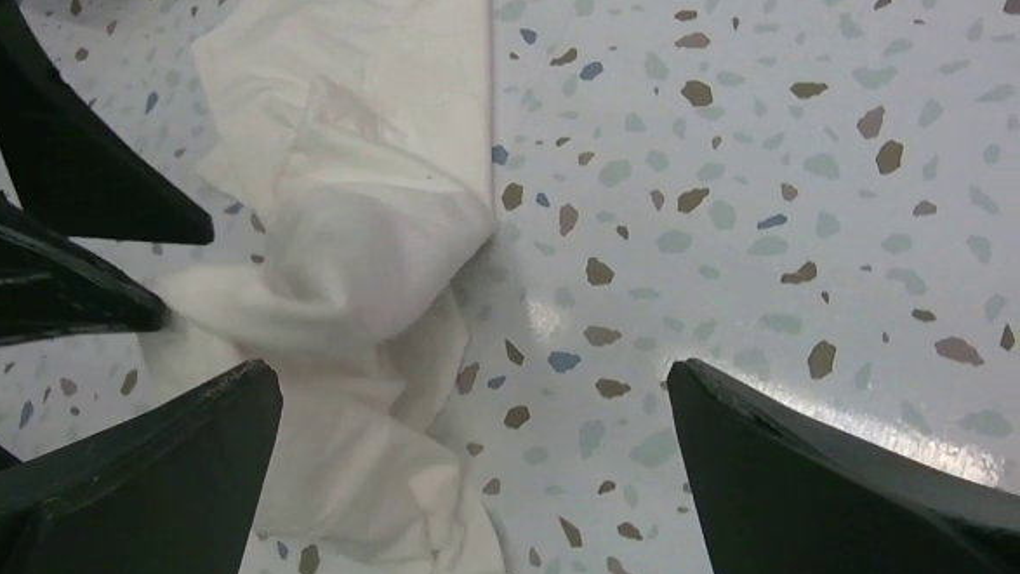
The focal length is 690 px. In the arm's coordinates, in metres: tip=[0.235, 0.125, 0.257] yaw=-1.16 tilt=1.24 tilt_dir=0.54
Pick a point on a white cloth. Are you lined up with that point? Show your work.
White cloth: at (346, 77)
Going straight down, the gripper lands at: (636, 466)
Gap right in the image ~ -0.191 m
Gap up in the image ~ 0.292 m
Image right, in the arm's axes = (cos(yaw), sin(yaw)) = (cos(-1.16), sin(-1.16)) = (0.399, -0.917)
Image up, in the arm's axes = (-sin(yaw), cos(yaw)) = (0.917, 0.399)
Move = gap right * image right + gap up * image up = -0.191 * (0.399, -0.917) + 0.292 * (0.917, 0.399) = (0.192, 0.292) m
Target = tip + move = (0.235, 0.125) + (0.192, 0.292) = (0.427, 0.417) m
Length of the move = sqrt(0.192**2 + 0.292**2) = 0.349 m
Lined up (within 0.02 m)? 0.349 >= 0.02, so no
